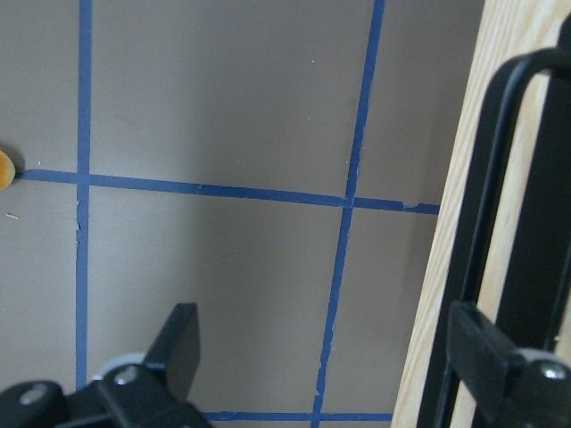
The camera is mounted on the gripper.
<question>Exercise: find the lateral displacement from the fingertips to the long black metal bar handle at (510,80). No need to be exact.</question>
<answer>For the long black metal bar handle at (510,80): 0.06 meters to the right.</answer>
